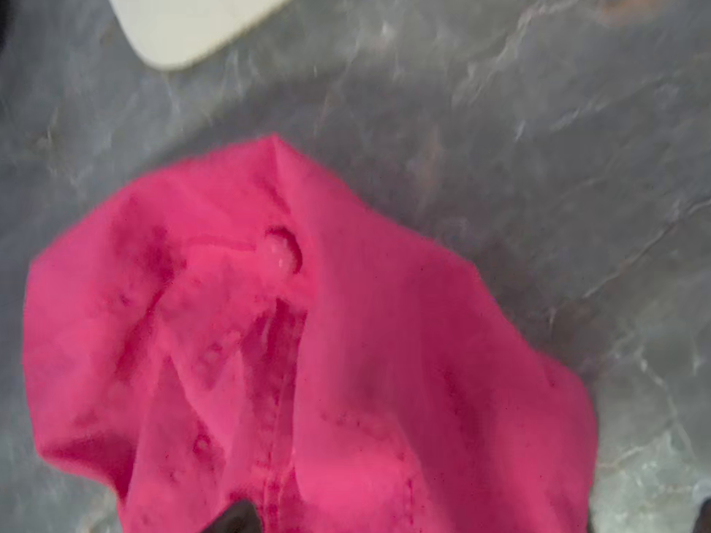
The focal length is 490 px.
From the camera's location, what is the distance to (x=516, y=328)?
14.3 cm

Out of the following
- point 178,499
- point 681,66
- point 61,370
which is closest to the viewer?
point 681,66

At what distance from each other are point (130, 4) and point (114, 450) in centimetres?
16.4

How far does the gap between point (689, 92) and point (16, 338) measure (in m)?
0.328

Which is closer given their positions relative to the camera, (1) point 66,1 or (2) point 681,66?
(2) point 681,66

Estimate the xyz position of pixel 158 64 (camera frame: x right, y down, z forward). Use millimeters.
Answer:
(-75, -77, 221)

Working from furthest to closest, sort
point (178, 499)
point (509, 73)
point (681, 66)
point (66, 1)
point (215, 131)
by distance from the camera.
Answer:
1. point (66, 1)
2. point (215, 131)
3. point (178, 499)
4. point (509, 73)
5. point (681, 66)

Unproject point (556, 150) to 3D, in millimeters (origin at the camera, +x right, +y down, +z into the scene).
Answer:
(59, -32, 134)

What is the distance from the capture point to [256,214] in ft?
0.521

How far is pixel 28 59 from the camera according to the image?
28.9cm

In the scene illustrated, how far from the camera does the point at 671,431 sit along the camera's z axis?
0.390 ft

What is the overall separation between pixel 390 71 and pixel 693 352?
0.125m

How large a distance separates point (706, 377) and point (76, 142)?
0.920 feet

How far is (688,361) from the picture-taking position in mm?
115

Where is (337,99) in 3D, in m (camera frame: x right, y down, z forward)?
(-0.004, -0.056, 0.180)

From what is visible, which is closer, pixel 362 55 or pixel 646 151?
pixel 646 151

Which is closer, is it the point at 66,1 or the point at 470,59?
the point at 470,59

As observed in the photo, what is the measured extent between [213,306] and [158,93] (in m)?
0.108

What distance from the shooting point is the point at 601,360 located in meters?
0.129

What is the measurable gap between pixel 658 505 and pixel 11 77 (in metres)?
0.344

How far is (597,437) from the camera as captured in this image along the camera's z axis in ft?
0.423

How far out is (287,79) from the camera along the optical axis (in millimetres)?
193

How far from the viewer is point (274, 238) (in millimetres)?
157
